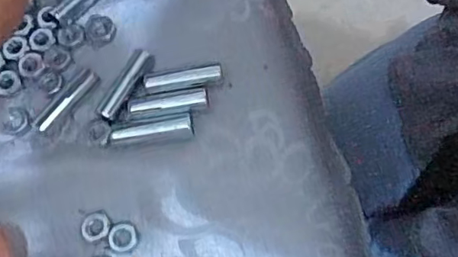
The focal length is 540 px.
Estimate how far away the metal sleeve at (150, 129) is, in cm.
26.6
